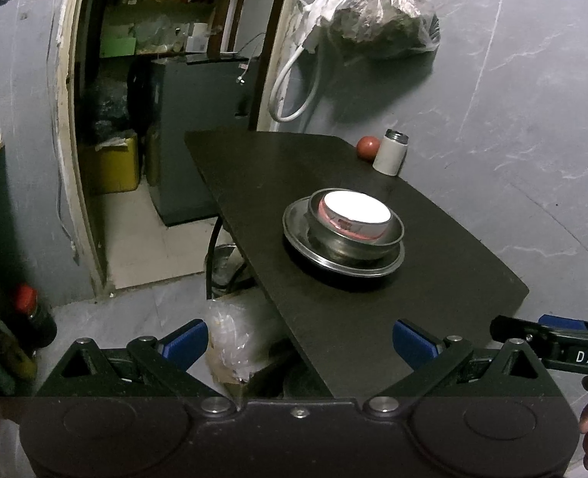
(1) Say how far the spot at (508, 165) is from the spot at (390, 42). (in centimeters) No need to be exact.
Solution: 37 cm
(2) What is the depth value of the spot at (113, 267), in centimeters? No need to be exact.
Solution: 118 cm
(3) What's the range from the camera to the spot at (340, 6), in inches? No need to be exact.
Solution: 20 in
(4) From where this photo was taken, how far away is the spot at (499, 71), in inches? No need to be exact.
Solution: 16 in
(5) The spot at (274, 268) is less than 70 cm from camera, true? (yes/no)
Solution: yes
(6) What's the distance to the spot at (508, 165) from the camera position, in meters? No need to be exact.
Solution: 0.45 m
